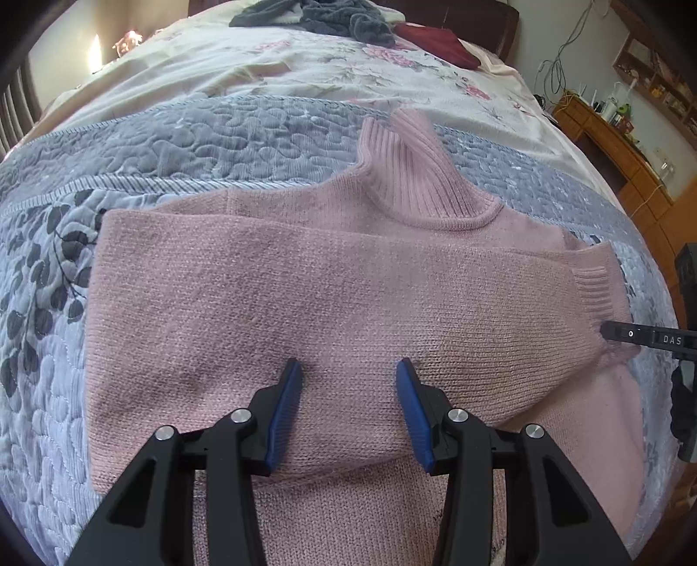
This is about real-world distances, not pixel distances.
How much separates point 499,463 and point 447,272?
0.418ft

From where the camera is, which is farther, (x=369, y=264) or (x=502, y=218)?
(x=502, y=218)

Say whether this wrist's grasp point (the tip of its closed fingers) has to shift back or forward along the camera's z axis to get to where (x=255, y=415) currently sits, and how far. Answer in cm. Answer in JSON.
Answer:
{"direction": "back", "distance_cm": 5.3}

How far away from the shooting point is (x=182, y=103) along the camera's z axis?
202 millimetres

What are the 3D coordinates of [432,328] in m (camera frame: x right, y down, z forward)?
(0.047, 0.018, 0.144)

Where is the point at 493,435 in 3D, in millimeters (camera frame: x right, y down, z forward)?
(47, 45, 69)

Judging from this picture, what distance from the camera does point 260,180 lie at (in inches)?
7.57

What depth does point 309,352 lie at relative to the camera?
0.402 feet

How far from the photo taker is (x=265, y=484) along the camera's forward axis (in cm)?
9.0

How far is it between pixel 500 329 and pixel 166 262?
0.202 meters

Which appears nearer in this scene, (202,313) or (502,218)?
(202,313)

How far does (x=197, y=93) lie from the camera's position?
0.217 m

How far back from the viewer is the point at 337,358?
12.4 cm

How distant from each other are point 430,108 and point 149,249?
0.391m

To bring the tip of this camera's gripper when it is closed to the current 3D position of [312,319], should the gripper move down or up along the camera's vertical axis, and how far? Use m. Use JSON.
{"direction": "up", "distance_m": 0.023}

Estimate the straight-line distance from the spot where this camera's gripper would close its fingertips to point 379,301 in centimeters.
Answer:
3.8

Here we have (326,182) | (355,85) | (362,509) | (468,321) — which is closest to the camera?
(362,509)

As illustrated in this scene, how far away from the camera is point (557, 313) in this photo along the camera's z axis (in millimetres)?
175

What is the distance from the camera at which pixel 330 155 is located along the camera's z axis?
22.8 centimetres

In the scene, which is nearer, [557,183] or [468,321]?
[468,321]

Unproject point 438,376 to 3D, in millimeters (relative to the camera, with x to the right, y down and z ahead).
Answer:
(48, 42, 131)

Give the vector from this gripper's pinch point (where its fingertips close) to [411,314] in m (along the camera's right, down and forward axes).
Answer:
(0.036, -0.024, 0.015)

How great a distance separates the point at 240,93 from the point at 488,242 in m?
0.319

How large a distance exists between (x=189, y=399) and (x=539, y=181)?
0.478 metres

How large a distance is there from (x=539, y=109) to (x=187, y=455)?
1.408 metres

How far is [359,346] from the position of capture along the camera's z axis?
13.0 centimetres

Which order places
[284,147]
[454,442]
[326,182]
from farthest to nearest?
[284,147] → [326,182] → [454,442]
